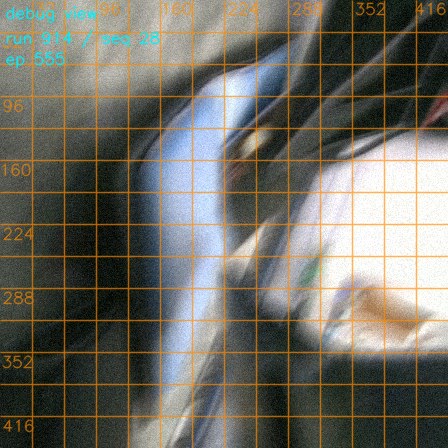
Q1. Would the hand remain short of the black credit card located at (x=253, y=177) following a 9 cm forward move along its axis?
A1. no

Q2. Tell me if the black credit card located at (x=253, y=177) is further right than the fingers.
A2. yes

